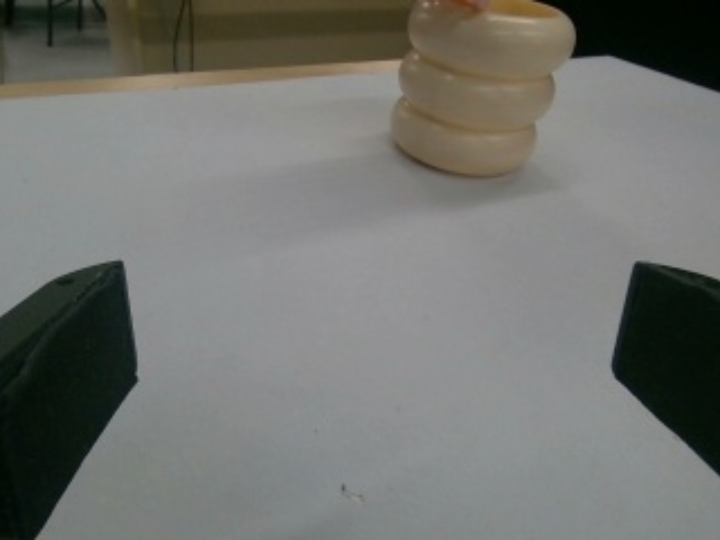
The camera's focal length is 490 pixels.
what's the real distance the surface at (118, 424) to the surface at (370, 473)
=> Roughly 86 millimeters
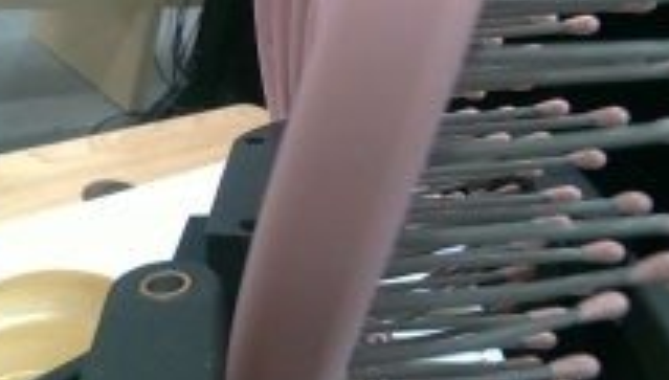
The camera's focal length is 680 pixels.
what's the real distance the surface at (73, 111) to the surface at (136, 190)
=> Roughly 1511 millimeters
